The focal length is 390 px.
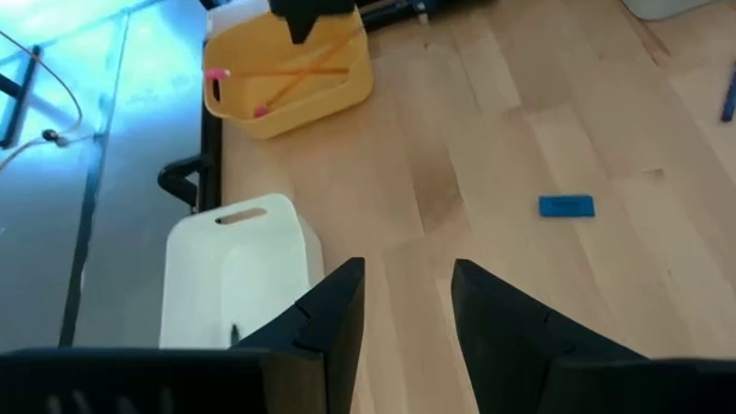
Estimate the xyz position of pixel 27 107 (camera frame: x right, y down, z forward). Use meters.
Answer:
(-1.956, -0.571, 2.237)

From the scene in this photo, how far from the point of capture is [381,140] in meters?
0.464

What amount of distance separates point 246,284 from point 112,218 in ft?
5.250

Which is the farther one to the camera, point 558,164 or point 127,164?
point 127,164

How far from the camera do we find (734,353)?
29.2 cm

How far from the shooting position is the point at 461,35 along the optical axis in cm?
49.3

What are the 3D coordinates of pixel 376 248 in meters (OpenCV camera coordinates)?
(0.009, 0.044, 0.412)

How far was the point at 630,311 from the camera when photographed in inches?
12.69

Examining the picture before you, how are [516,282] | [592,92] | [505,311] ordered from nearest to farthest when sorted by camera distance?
[505,311], [516,282], [592,92]

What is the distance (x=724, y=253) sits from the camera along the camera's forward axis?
0.319 m

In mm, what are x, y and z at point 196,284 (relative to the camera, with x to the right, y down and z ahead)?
(-178, 81, 402)

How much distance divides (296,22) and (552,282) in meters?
0.333

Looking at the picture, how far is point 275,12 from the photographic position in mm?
278

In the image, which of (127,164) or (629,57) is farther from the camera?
(127,164)

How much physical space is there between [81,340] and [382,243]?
1609 mm

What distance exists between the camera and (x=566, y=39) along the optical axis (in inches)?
17.60

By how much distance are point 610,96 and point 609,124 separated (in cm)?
3.5

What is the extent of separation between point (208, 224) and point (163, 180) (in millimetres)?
144

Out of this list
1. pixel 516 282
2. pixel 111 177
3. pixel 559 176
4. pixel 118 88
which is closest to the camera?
pixel 516 282

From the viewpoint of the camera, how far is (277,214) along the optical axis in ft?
1.306

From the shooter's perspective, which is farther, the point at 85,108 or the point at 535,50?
the point at 85,108

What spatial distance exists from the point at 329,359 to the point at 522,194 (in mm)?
369

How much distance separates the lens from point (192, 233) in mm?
399
